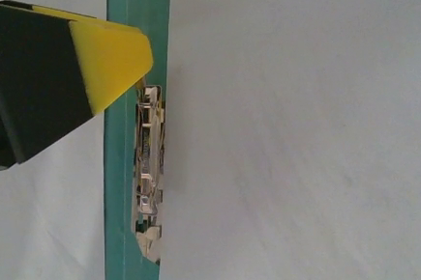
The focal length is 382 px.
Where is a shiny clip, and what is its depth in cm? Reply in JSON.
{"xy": [148, 178], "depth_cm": 21.0}
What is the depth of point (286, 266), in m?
0.179
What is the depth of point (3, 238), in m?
0.377
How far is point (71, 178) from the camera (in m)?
0.293
